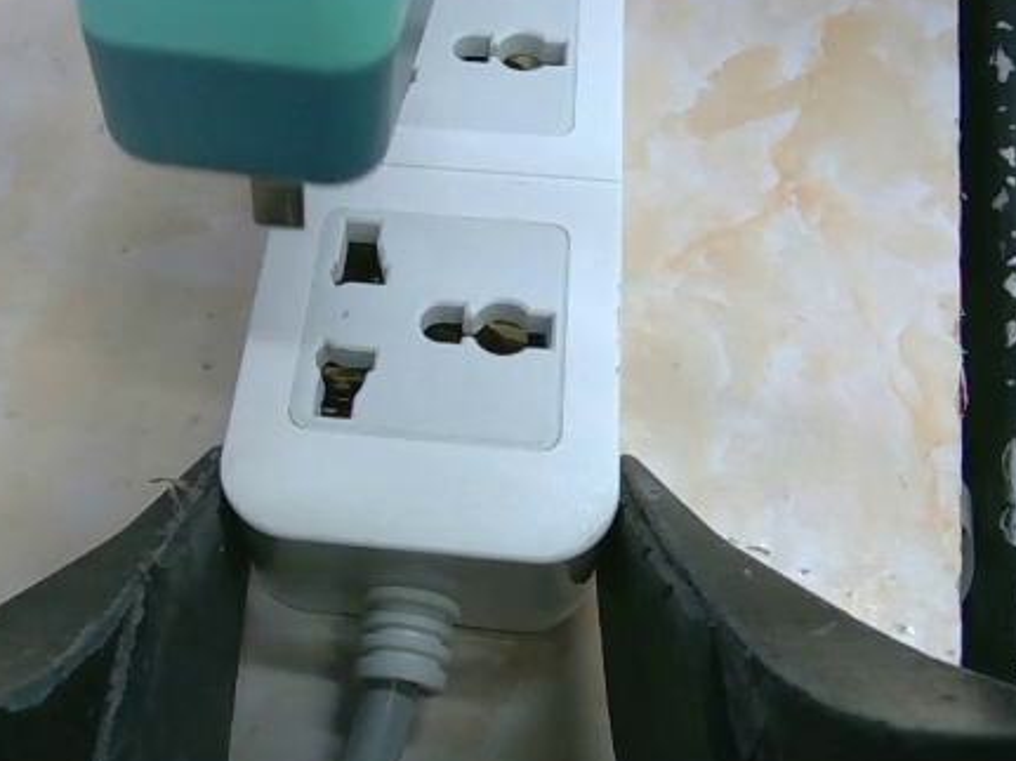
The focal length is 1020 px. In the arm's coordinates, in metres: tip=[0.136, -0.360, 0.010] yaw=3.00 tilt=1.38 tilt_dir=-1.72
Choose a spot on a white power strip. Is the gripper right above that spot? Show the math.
White power strip: at (423, 437)
Spot straight below the gripper: (422, 475)
Error right in the image ≈ -0.001 m
Error up in the image ≈ -0.006 m (measured parallel to the ground, though from here the point appears above the landing spot)
Image right, in the arm's axes = (cos(yaw), sin(yaw)) = (cos(3.00), sin(3.00)) = (-0.990, 0.141)
Image up, in the arm's axes = (-sin(yaw), cos(yaw)) = (-0.141, -0.990)
Move = error right * image right + error up * image up = -0.001 * (-0.990, 0.141) + (-0.006) * (-0.141, -0.990) = (0.002, 0.006) m
Target = tip + move = (0.136, -0.360) + (0.002, 0.006) = (0.138, -0.354) m
Length of the move = sqrt(0.002^2 + 0.006^2) = 0.006 m
Lined up (within 0.02 m)? 0.006 < 0.02, so yes
